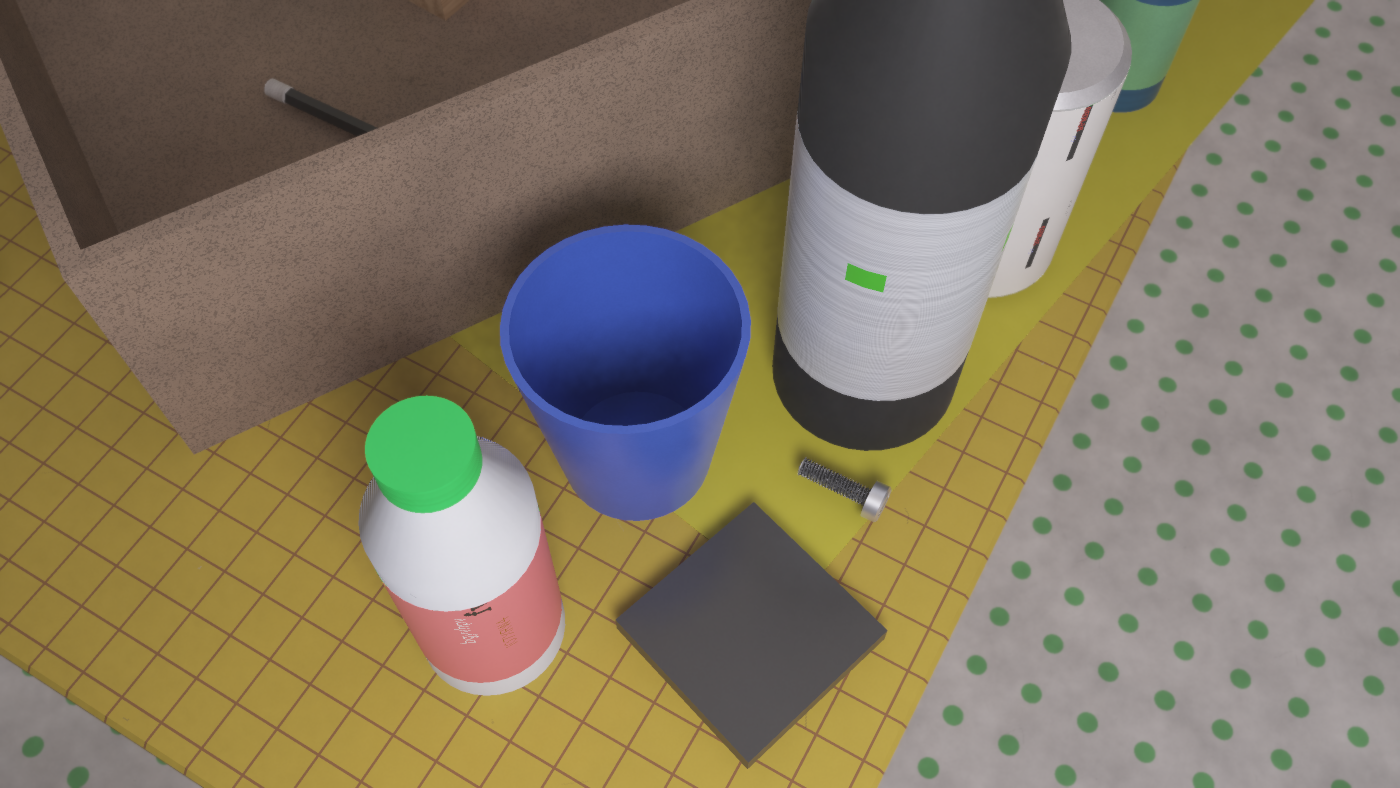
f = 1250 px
| depth to the cup (cm) | 49.5 |
| the cup aperture needed (cm) | 8.1 |
| the tile at (x=750, y=633) real width (cm) | 7.1 |
| camera proximity the bottle at (x=460, y=547) vs the bolt at (x=848, y=488) | bottle |
